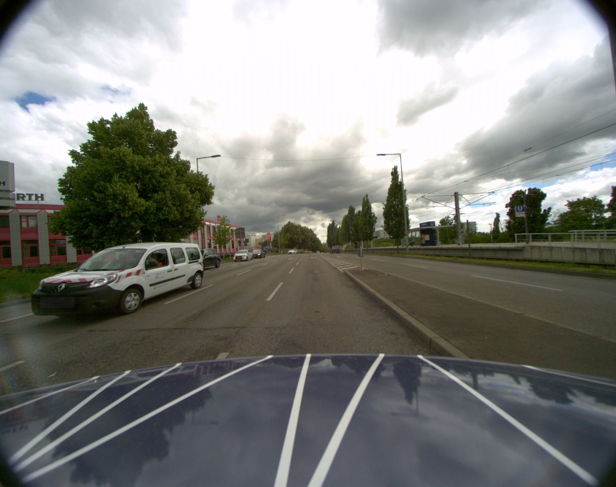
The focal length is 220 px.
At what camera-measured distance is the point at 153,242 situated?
17584mm

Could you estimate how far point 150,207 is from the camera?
13.5m

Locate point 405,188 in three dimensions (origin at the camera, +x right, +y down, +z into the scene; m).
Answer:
(11.35, -6.73, 25.59)

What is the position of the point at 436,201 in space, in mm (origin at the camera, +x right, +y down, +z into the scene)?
(15122, -5232, 25701)

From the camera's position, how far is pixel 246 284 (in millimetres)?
9850

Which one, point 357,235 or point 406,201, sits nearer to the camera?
point 406,201

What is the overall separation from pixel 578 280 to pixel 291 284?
35.4 ft

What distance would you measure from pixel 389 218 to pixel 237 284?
2103 cm

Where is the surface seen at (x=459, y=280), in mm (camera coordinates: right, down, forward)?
(6264, 1421, 9043)

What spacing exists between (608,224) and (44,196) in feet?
238

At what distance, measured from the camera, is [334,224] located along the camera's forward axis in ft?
248

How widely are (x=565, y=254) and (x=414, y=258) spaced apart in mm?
9094

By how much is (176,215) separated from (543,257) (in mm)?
25857

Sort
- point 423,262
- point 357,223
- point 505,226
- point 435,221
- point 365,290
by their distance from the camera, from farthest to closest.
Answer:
point 505,226 > point 357,223 > point 435,221 > point 423,262 > point 365,290

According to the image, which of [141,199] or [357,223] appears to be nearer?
[141,199]

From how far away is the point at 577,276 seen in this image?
831 cm

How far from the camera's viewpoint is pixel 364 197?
3725cm

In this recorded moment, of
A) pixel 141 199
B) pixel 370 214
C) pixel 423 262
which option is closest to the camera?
pixel 141 199

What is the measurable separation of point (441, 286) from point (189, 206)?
15.8m

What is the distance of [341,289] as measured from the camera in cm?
789

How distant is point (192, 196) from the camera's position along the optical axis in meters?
16.2

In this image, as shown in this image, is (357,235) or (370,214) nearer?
(370,214)

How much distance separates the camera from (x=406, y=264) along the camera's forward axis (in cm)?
1580
